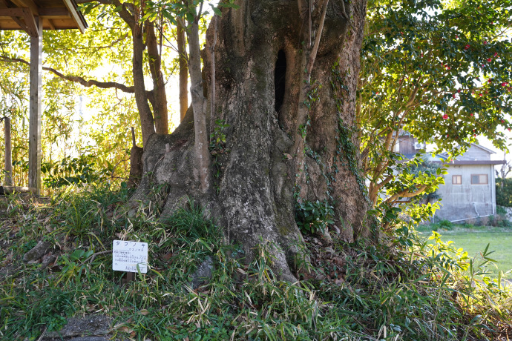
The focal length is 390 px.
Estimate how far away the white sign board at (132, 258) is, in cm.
323.4
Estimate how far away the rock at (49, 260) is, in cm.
365.2
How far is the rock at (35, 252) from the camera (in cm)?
375.8
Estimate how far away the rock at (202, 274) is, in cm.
345.1
